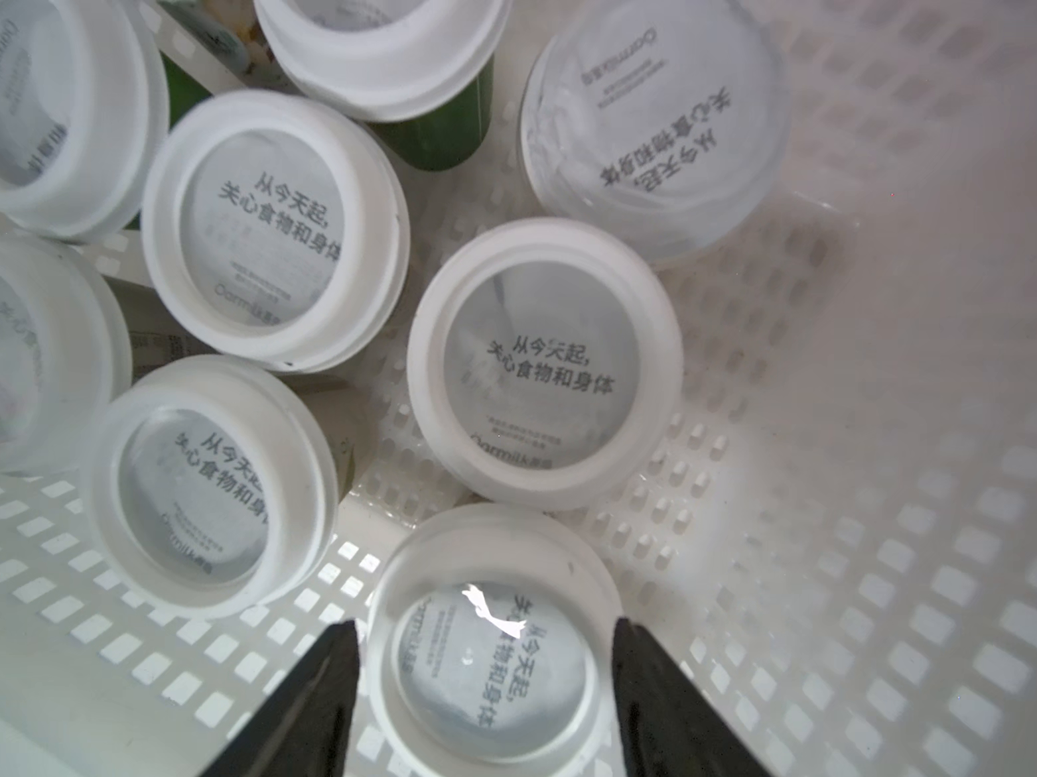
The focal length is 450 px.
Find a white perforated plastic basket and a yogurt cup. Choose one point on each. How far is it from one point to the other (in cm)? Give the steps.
White perforated plastic basket: at (851, 542), depth ≈ 13.2 cm
Yogurt cup: at (546, 360), depth ≈ 11.9 cm
Gap in the image plane ≈ 10.5 cm
Depth gap = 13.2 − 11.9 = 1.3 cm
Straight-line distance = √(gap in the image plane² + depth gap²) = √(10.5² + 1.3²) = 10.6 cm
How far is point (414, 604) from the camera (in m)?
0.107
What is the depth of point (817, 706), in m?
0.124
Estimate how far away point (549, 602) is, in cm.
10.2
